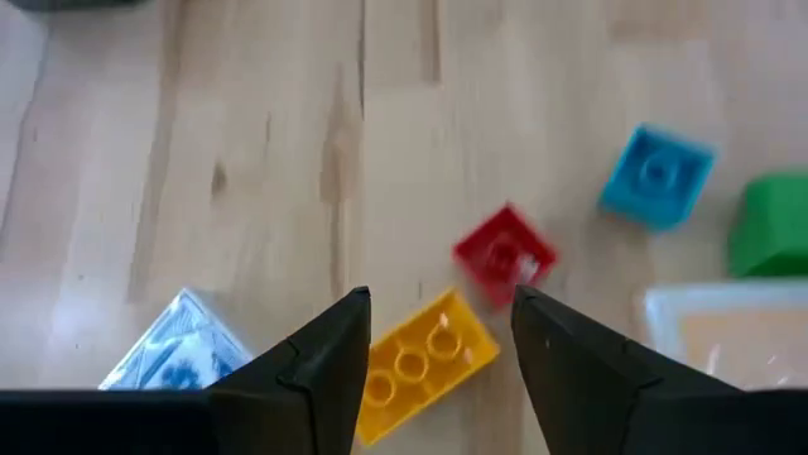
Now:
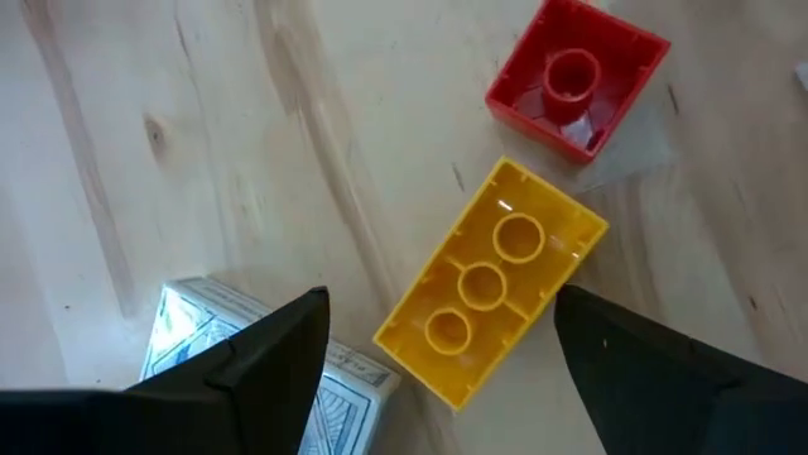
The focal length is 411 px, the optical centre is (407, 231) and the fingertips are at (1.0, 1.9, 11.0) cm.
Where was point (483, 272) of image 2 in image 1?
[414, 356]
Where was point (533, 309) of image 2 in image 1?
[438, 391]
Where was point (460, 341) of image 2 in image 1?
[384, 398]
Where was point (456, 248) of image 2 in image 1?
[403, 335]
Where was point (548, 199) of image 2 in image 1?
[471, 324]
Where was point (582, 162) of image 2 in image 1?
[499, 308]
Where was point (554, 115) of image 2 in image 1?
[490, 274]
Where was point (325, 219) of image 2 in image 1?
[318, 282]
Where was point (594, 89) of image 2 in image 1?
[515, 267]
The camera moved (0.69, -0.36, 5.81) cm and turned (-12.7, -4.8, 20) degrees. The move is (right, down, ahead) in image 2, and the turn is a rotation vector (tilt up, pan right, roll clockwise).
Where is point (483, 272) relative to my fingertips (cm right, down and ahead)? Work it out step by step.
Match in image 1: (414, 356)
Lens distortion: small
Corrected for the turn = (414, 356) rotated by (12.7, 4.8, -20) degrees = (473, 248)
Disparity in y = 248 − 272 = -24 px
Pixels from centre = 248 − 231 = 17 px
Depth = (focal length × move down − pixels from centre × move ahead) ÷ disparity = (411 × (-0.36) − 17 × 5.81) ÷ (-24) = (-147.96 − 98.77) ÷ (-24) = -246.73 ÷ (-24) = 10.3 cm
Right of the camera = (x − centre x) × depth ÷ focal length = (483 − 407) × 10.3 ÷ 411 = 1.9 cm
Down from the camera = (y − centre y) × depth ÷ focal length = (272 − 231) × 10.3 ÷ 411 = 1.0 cm
From the fingertips = (right, down, depth) − fingertips = (1.9, 1.0, 10.3) − (1.0, 1.9, 11.0) = (0.9, -0.9, -0.7) cm
Would closing now pinch that exact spot? maybe
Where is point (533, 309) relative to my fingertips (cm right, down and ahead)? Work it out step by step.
Match in image 1: (438, 391)
Lens distortion: small
Corrected for the turn = (438, 391) rotated by (12.7, 4.8, -20) degrees = (505, 271)
Disparity in y = 271 − 309 = -38 px
Pixels from centre = 271 − 231 = 40 px
Depth = (focal length × move down − pixels from centre × move ahead) ÷ disparity = (411 × (-0.36) − 40 × 5.81) ÷ (-38) = (-147.96 − 232.4) ÷ (-38) = -380.36 ÷ (-38) = 10.0 cm
Right of the camera = (x − centre x) × depth ÷ focal length = (533 − 407) × 10.0 ÷ 411 = 3.1 cm
Down from the camera = (y − centre y) × depth ÷ focal length = (309 − 231) × 10.0 ÷ 411 = 1.9 cm
From the fingertips = (right, down, depth) − fingertips = (3.1, 1.9, 10.0) − (1.0, 1.9, 11.0) = (2.1, 0.0, -1.0) cm
Would closing now pinch that exact spot? maybe
